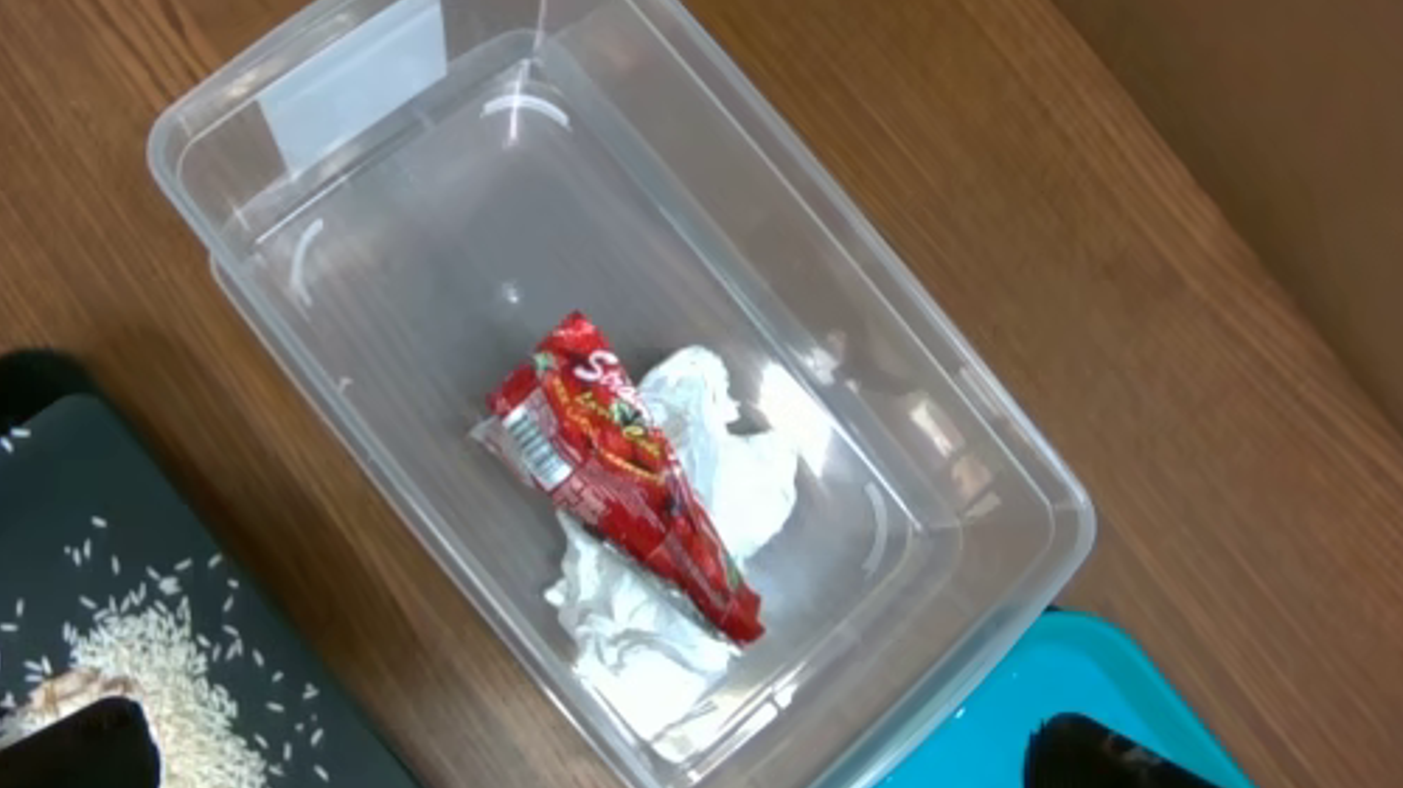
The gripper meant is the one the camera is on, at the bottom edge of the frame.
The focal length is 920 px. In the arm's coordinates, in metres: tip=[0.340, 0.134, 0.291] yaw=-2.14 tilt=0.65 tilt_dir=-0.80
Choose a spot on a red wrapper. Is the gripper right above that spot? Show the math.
Red wrapper: pixel (571, 430)
Going straight down, the gripper lands at: (470, 630)
Error right in the picture ≈ 0.032 m
Error up in the picture ≈ 0.075 m
Picture right, in the arm's axes = (cos(yaw), sin(yaw)) = (cos(-2.14), sin(-2.14)) = (-0.539, -0.842)
Picture up, in the arm's axes = (-sin(yaw), cos(yaw)) = (0.842, -0.539)
Move = error right * picture right + error up * picture up = 0.032 * (-0.539, -0.842) + 0.075 * (0.842, -0.539) = (0.046, -0.067) m
Goal = tip + move = (0.340, 0.134) + (0.046, -0.067) = (0.386, 0.067) m
Length of the move = sqrt(0.046^2 + (-0.067)^2) = 0.081 m
Lined up (within 0.02 m)? 0.081 >= 0.02, so no
